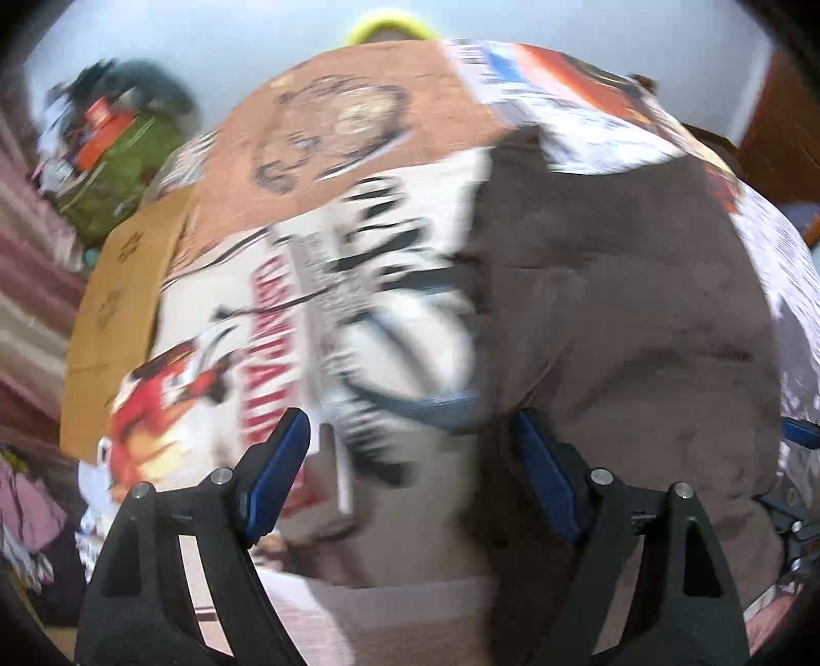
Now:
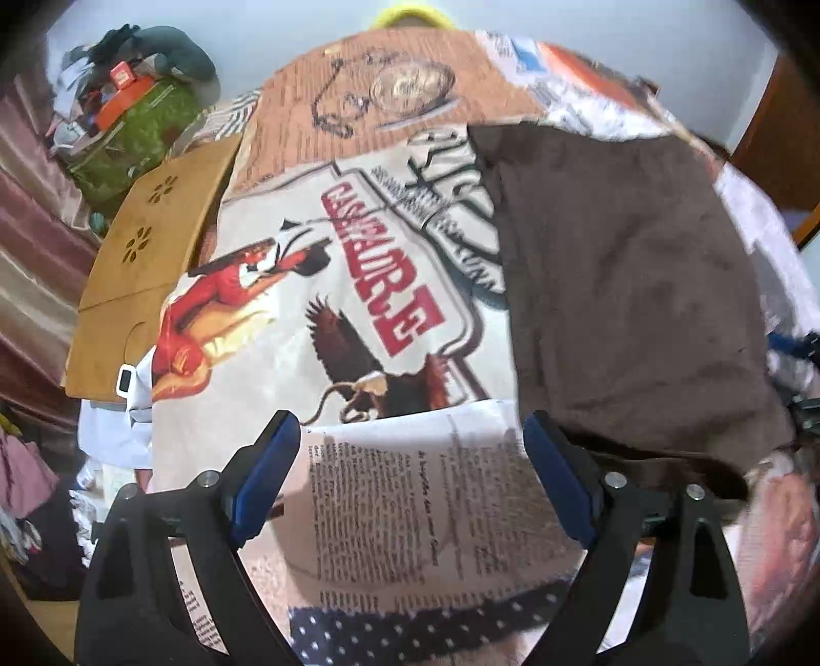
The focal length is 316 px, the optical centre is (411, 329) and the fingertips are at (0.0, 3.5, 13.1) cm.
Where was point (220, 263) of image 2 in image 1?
[152, 368]
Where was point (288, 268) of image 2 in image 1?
[200, 392]
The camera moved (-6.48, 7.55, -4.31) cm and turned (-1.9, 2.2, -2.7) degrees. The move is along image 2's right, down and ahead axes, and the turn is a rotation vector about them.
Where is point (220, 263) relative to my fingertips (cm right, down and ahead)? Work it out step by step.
In image 1: (152, 368)
Lens distortion: too large to triangulate
Depth ≈ 24.1 cm
Right of the camera ≈ -17.2 cm
Down from the camera ≈ -5.9 cm
From the fingertips = (right, down, depth) − fingertips = (-17.2, -5.9, 24.1) − (0.0, 3.5, 13.1) = (-17.2, -9.4, 11.0) cm
Between the fingers? no
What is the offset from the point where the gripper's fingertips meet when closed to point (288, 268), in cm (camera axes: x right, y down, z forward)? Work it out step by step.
In image 1: (200, 392)
Lens distortion: too large to triangulate
Depth ≈ 21.9 cm
Right of the camera ≈ -9.2 cm
Down from the camera ≈ -4.5 cm
From the fingertips = (right, down, depth) − fingertips = (-9.2, -4.5, 21.9) − (0.0, 3.5, 13.1) = (-9.2, -8.0, 8.8) cm
Between the fingers? no
